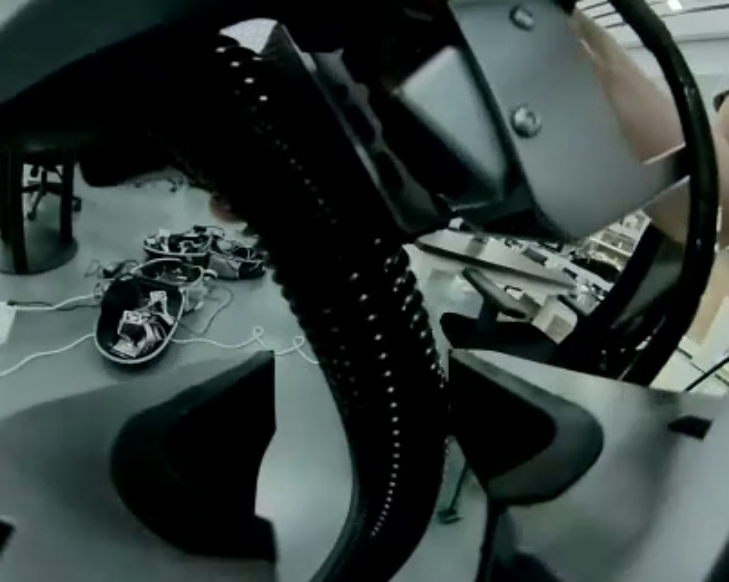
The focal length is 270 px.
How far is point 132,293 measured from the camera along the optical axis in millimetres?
992

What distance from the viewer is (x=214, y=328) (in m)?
1.31

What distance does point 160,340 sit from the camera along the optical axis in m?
0.97

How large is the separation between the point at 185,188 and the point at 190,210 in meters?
0.83

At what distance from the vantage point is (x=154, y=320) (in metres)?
1.01

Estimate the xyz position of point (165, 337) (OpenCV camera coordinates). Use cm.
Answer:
(-80.2, 22.5, 100.5)

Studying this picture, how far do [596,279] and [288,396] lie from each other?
2.28 metres

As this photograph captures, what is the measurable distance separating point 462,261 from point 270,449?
932 mm

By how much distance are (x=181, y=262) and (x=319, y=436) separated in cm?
124.2

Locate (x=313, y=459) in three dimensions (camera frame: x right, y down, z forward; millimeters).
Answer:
(-174, 607, 942)

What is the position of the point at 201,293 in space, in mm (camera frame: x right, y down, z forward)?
(-867, 47, 1368)

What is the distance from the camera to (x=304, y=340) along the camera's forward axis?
4.925 ft

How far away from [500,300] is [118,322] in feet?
4.55

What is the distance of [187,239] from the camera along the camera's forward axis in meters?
1.65

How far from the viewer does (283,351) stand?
53.60 inches

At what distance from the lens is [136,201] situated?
2.10m

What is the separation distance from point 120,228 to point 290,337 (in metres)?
1.59

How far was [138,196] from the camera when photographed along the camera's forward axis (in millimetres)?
2199
